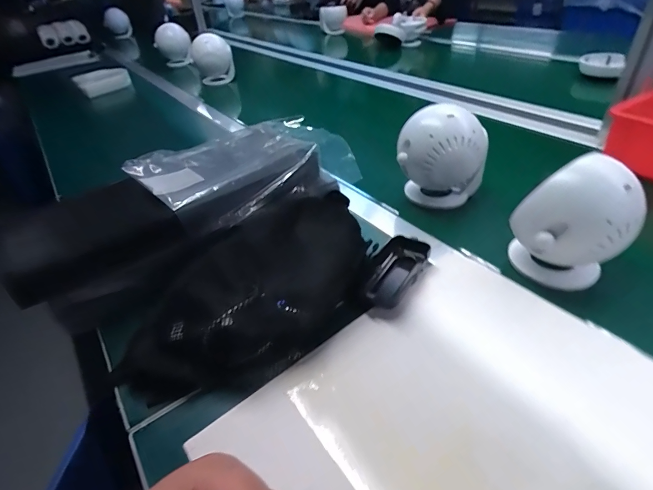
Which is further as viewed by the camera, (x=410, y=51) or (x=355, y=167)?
(x=410, y=51)

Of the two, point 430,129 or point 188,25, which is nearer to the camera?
point 430,129

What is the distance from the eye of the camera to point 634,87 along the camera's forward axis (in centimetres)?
60.5

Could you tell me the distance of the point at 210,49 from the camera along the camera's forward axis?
1028 millimetres

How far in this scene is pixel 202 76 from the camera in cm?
111.5

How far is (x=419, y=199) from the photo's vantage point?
56.5cm

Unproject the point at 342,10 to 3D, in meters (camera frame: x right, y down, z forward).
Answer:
(0.067, -0.960, 1.534)

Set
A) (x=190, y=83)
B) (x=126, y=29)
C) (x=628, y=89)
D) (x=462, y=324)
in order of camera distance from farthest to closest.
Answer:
(x=126, y=29) → (x=190, y=83) → (x=628, y=89) → (x=462, y=324)

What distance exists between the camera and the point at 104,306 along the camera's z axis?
1.327 feet

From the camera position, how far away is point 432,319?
15.32 inches

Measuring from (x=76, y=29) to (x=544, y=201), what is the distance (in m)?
2.197

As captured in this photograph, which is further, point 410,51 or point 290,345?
point 410,51

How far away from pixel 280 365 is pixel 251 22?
2238 millimetres

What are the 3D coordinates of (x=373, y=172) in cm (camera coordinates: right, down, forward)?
(28.3, -43.2, 223.4)

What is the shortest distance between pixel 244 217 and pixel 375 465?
28.7 cm

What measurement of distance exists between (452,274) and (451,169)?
6.06 inches

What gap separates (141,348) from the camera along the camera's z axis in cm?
35.0

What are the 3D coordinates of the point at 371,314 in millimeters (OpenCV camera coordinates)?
(46, 72, 388)

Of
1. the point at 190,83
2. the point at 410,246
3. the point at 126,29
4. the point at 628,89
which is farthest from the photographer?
the point at 126,29

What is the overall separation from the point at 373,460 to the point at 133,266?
30.4 centimetres

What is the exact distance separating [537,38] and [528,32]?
7.3 cm

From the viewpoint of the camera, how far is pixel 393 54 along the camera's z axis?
4.127ft

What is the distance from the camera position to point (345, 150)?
1.663ft
